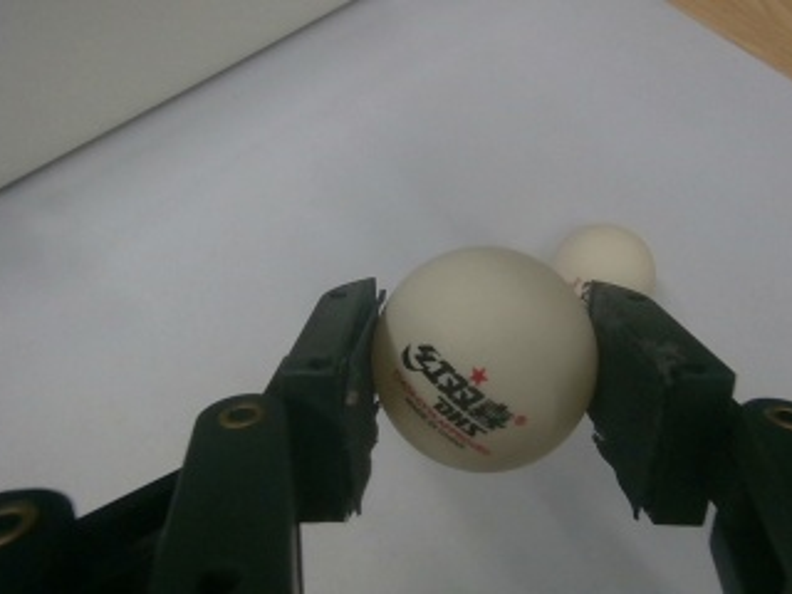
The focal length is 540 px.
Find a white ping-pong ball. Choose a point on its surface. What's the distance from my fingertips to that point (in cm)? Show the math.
Where the fingertips would meet: at (469, 327), depth ≈ 11.2 cm
White ping-pong ball: at (605, 253), depth ≈ 19.6 cm
Forward = object depth - fingertip depth = 19.6 - 11.2 = 8.4 cm
Right of the fingertips ≈ 5.6 cm
Down from the fingertips ≈ -2.2 cm
Distance = √(forward² + right² + down²) = √(8.4² + 5.6² + (-2.2)²) = 10.3 cm
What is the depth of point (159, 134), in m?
0.270
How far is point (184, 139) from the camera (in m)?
0.268
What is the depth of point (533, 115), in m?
0.276
